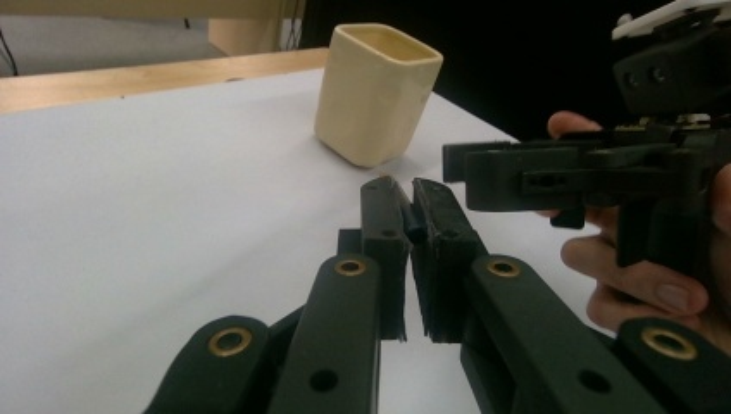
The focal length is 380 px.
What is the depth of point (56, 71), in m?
1.588
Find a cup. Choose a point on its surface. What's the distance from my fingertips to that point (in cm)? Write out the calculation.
Where the fingertips would meet: pixel (398, 213), depth ≈ 11.2 cm
Cup: pixel (381, 66), depth ≈ 30.2 cm
Ahead = object depth - fingertip depth = 30.2 - 11.2 = 19.0 cm
Right of the fingertips ≈ 0.3 cm
Down from the fingertips ≈ -11.6 cm
Distance = √(ahead² + right² + down²) = √(19.0² + 0.3² + (-11.6)²) = 22.3 cm
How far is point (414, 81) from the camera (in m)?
0.320
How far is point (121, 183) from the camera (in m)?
0.272
